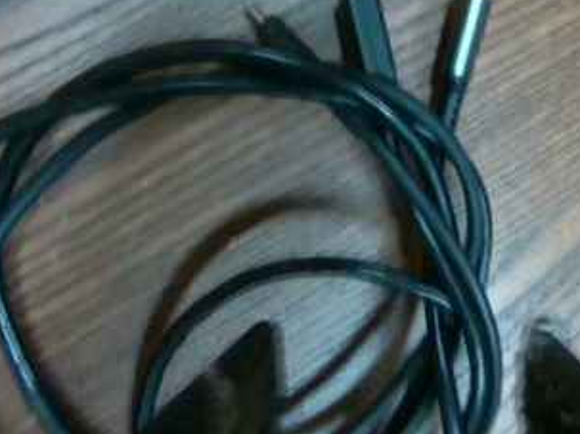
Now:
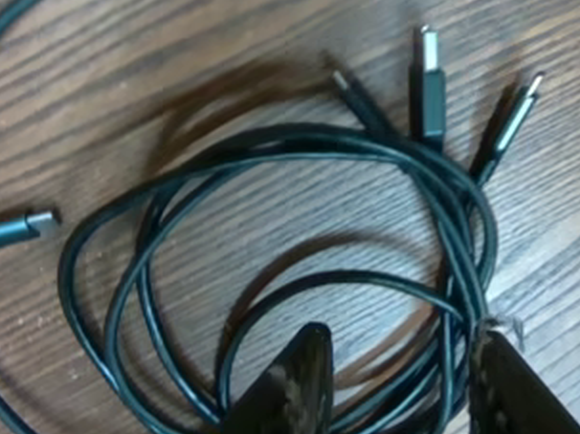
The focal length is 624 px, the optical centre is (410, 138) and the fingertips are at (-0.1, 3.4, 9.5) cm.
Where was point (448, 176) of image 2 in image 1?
[406, 119]
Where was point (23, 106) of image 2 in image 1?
out of view
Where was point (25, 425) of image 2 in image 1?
out of view
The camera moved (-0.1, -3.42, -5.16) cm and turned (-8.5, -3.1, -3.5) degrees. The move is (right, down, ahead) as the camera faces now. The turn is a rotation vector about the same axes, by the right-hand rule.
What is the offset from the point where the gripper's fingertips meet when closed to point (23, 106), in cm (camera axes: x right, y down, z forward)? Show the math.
In image 1: out of view, so can't triangulate
Depth by eye: about 18.6 cm
Right of the camera: about -11.7 cm
Down from the camera: about -1.0 cm
From the fingertips = (right, down, depth) - fingertips = (-11.7, -1.0, 18.6) - (-0.1, 3.4, 9.5) = (-11.6, -4.4, 9.1) cm
Would the fingertips close on that exact spot? no
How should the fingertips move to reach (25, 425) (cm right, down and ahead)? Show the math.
In image 1: out of view, so can't triangulate
Depth by eye: about 21.3 cm
Right of the camera: about -13.3 cm
Down from the camera: about 9.9 cm
From the fingertips = (right, down, depth) - fingertips = (-13.3, 9.9, 21.3) - (-0.1, 3.4, 9.5) = (-13.2, 6.5, 11.8) cm
Would the fingertips close on that exact spot? no
